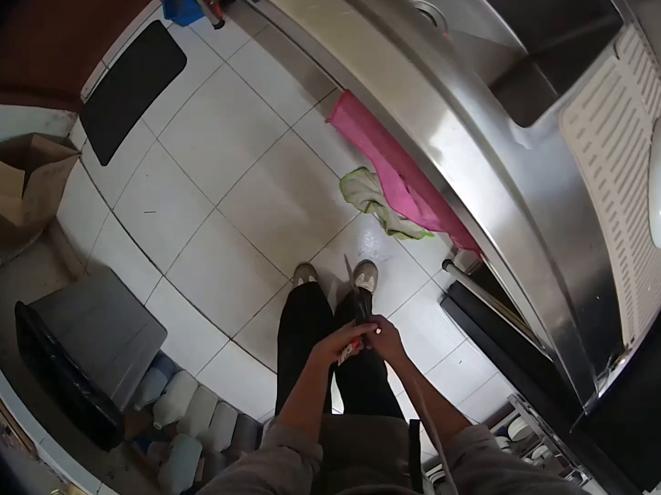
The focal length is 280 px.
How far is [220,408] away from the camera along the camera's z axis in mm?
1125

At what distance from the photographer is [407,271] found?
1.051 meters

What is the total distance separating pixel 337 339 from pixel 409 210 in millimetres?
293

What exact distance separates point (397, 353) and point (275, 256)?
2.081 ft

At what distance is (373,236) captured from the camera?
41.43 inches

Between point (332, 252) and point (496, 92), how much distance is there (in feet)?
2.566

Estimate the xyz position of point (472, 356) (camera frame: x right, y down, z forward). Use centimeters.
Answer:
(69.2, 55.4, 118.2)

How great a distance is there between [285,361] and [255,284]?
0.320 metres

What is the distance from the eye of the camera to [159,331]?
3.350ft

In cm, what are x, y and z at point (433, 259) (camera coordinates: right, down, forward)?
(40.5, 5.0, 104.7)

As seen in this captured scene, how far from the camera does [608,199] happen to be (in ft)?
0.633

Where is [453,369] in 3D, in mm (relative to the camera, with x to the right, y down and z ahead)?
(600, 629, 1208)

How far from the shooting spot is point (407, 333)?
1.138m

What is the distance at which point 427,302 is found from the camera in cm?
109.3

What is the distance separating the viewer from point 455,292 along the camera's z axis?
40.42 inches

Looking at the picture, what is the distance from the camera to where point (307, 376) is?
460mm

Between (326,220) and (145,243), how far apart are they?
0.771 meters
